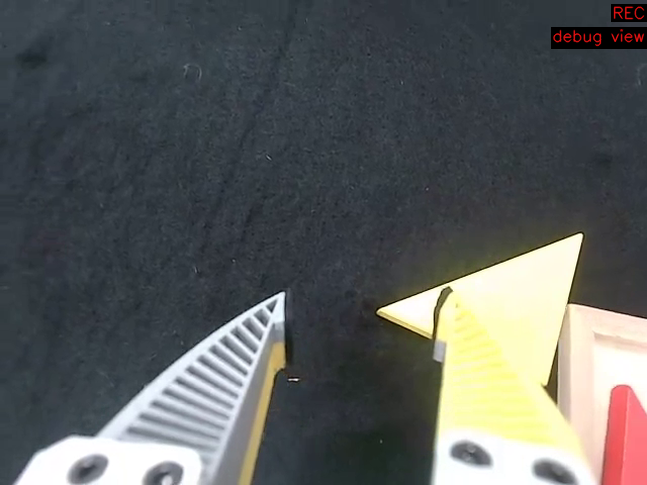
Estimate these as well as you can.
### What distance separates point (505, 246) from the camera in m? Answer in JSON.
{"value_m": 0.188}

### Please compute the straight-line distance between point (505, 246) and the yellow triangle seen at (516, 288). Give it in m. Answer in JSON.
{"value_m": 0.020}

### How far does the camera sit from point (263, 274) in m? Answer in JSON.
{"value_m": 0.174}

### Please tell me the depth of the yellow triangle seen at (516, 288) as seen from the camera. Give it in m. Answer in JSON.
{"value_m": 0.176}

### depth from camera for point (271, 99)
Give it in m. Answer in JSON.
{"value_m": 0.196}

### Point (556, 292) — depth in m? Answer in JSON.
{"value_m": 0.179}

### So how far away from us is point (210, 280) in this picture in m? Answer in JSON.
{"value_m": 0.171}

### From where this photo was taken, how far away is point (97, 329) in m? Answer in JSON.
{"value_m": 0.162}

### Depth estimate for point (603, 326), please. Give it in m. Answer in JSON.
{"value_m": 0.177}

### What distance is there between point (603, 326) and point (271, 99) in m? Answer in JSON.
{"value_m": 0.160}

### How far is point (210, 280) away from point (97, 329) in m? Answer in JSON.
{"value_m": 0.042}

